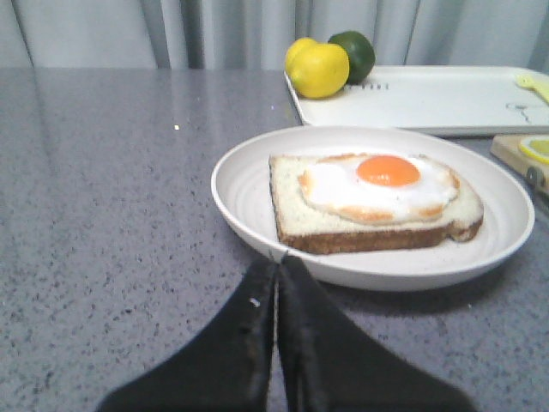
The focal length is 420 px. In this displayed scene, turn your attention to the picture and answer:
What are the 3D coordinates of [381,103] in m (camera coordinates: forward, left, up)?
(0.520, -0.131, 0.103)

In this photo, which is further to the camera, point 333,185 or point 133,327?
point 333,185

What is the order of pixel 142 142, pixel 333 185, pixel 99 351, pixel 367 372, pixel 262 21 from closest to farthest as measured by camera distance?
1. pixel 367 372
2. pixel 99 351
3. pixel 333 185
4. pixel 142 142
5. pixel 262 21

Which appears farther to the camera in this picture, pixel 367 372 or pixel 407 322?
pixel 407 322

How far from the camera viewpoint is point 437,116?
48.2cm

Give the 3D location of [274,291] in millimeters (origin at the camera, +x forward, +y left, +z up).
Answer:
(113, 0, -28)

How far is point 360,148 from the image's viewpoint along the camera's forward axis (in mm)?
365

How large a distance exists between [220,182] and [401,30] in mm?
526

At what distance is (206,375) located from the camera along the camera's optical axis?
6.3cm

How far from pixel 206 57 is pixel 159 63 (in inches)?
3.06

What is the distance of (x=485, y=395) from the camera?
0.169 meters

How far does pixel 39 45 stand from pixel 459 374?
0.735 meters

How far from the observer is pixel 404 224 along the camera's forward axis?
0.251 meters

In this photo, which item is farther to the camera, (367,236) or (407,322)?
(367,236)

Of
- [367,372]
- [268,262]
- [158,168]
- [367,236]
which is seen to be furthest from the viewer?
[158,168]

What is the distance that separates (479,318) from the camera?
0.207 meters

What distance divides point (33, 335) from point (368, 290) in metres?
0.164

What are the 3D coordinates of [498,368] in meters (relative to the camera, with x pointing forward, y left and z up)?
(0.180, -0.095, -0.077)

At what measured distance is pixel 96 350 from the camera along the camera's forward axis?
187mm

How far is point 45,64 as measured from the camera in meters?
0.684

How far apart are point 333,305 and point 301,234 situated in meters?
0.151

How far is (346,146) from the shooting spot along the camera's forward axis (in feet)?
1.208
